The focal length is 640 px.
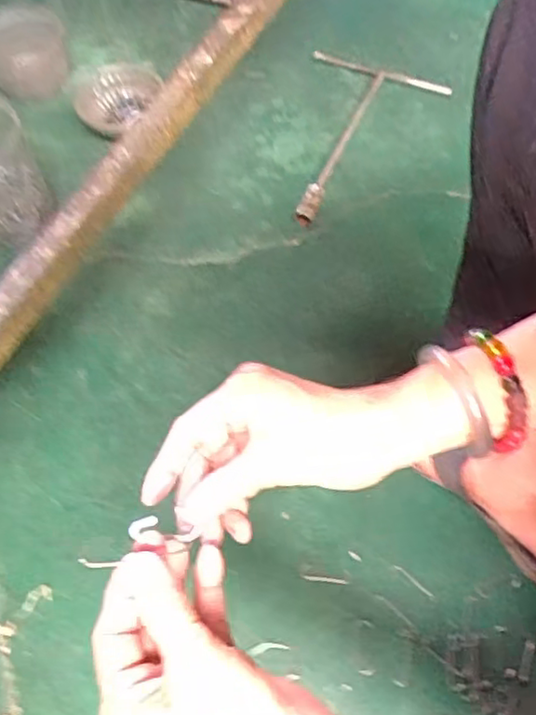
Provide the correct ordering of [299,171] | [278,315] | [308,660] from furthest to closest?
[299,171], [278,315], [308,660]

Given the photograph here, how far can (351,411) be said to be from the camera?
313 mm

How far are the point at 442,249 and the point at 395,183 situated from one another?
0.359 ft

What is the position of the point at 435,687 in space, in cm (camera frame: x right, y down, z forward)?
(13.8, 27.3, 52.3)

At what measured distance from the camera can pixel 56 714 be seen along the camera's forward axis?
52.8cm

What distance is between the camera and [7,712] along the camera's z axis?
531 mm

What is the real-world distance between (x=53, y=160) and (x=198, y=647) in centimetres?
70.3

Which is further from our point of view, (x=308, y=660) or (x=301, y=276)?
(x=301, y=276)

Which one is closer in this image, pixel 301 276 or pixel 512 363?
pixel 512 363

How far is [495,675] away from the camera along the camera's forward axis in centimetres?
52.5

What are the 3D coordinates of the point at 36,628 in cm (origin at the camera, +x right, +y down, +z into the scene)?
(-20.2, 23.7, 56.1)

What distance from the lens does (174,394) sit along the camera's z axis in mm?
665

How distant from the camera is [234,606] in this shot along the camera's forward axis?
55.3 cm

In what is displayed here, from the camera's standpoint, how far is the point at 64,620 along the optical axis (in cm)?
56.3

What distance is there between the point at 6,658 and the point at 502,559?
0.442m

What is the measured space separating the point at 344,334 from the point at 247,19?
1.166ft

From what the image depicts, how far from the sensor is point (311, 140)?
834mm

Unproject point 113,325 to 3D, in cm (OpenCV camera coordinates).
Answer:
(-16.5, -3.4, 69.3)

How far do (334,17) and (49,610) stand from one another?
80.0cm

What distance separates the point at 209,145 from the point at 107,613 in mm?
655

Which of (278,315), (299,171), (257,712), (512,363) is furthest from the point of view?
(299,171)

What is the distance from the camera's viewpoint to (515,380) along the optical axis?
12.14 inches
